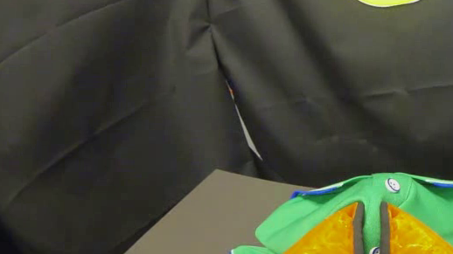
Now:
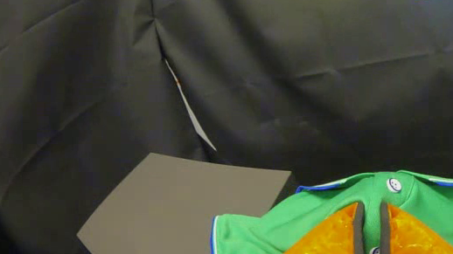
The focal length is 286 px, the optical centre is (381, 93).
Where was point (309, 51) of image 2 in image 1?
[379, 70]
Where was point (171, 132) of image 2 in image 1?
[221, 143]
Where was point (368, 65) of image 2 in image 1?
[439, 86]
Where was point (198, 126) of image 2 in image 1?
[250, 139]
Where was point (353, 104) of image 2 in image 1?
[419, 125]
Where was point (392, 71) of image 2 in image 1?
out of view
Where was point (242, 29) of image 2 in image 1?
[308, 42]
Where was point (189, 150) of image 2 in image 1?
[239, 164]
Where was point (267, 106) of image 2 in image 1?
[327, 123]
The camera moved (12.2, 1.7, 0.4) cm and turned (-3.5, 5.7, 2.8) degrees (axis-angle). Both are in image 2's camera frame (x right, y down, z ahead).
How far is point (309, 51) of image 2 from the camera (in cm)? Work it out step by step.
Match in image 1: (379, 70)
Lens distortion: too large to triangulate
Depth ≈ 84.3 cm
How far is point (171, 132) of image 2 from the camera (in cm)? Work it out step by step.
Match in image 1: (221, 143)
Lens distortion: too large to triangulate
Depth ≈ 82.0 cm
